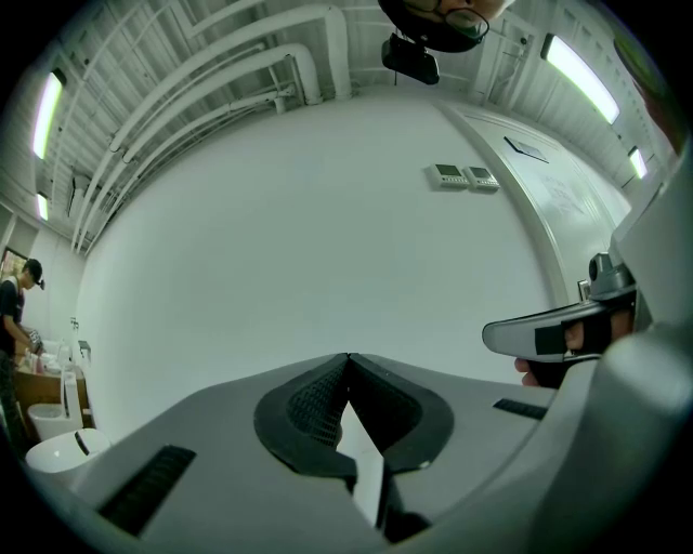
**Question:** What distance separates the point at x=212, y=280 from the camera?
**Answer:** ~332 millimetres.

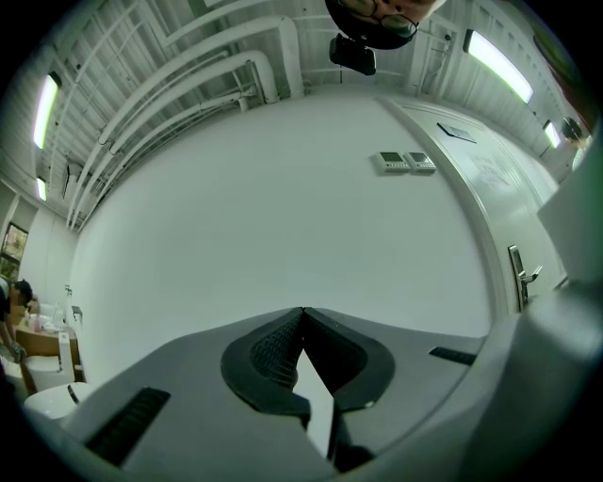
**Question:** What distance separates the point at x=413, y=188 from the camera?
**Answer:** ~330 millimetres.

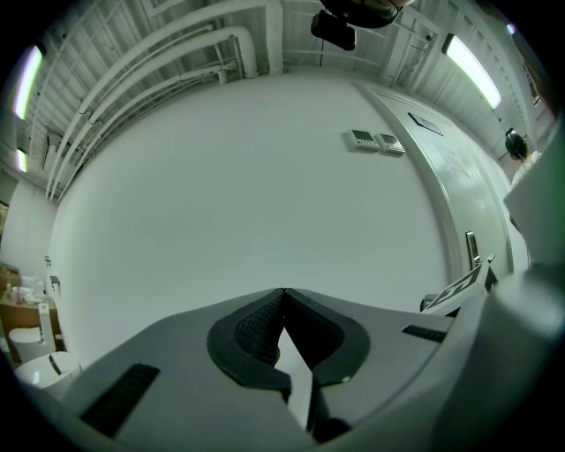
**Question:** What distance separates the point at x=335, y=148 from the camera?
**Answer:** ~338 millimetres.

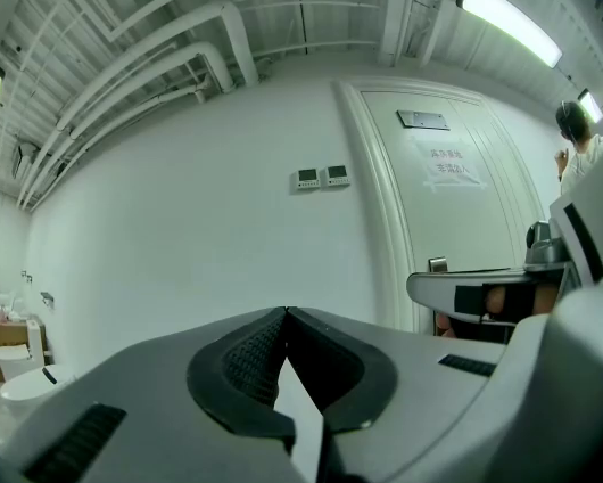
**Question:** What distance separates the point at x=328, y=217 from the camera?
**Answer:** ~633 millimetres.

